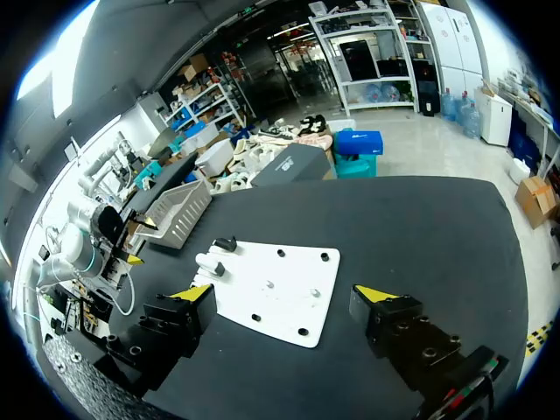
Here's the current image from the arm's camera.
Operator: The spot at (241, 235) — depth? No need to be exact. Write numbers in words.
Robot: forty-two centimetres
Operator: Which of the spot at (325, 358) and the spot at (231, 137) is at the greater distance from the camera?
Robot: the spot at (231, 137)
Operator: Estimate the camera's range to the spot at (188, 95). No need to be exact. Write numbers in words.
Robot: two hundred eighty-nine centimetres
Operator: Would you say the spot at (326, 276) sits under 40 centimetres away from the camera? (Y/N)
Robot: Y
